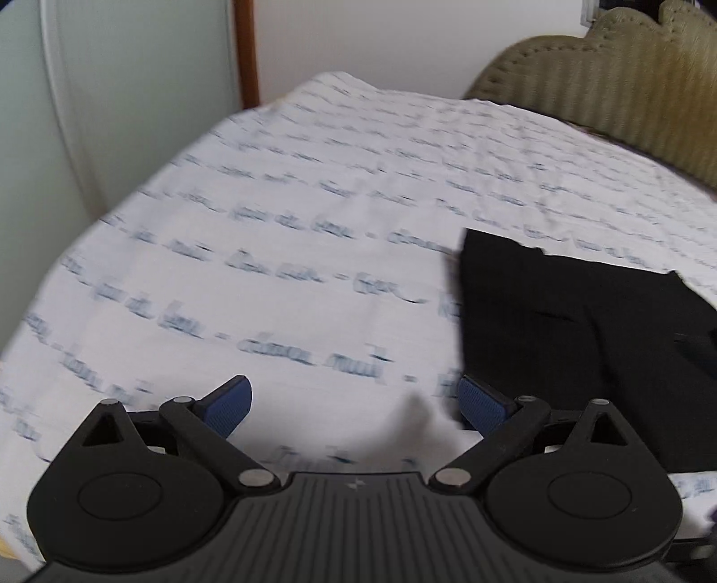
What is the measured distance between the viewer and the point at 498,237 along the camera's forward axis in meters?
0.27

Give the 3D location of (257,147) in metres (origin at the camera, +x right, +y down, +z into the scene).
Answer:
(-0.125, -0.187, 0.378)

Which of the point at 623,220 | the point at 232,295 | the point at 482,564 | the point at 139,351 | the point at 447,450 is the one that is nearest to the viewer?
the point at 482,564

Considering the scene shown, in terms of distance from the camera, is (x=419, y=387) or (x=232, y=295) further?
(x=232, y=295)

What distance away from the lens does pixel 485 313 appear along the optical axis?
0.22m

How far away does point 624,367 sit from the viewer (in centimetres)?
18.0

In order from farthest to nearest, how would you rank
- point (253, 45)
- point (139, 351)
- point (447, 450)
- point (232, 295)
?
point (253, 45) → point (232, 295) → point (139, 351) → point (447, 450)

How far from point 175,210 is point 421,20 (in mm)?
1031

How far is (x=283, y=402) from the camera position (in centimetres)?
18.0

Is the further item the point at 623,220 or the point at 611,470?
the point at 623,220

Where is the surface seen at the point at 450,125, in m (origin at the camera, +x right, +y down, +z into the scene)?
(0.162, -0.296, 0.509)

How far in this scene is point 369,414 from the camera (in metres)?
0.18

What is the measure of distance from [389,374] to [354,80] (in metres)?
0.72

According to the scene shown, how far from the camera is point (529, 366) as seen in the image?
0.608 feet

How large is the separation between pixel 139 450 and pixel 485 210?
35.6cm

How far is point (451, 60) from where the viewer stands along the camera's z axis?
0.87 m

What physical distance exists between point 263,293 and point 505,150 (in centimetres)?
44.4

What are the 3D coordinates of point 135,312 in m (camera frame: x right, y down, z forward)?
(-0.163, 0.012, 0.208)

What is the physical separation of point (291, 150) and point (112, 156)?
50.8cm

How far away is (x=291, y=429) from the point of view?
0.555 feet

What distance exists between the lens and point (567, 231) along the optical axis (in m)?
0.32

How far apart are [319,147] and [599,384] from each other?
1.303 feet

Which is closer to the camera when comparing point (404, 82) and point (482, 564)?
point (482, 564)
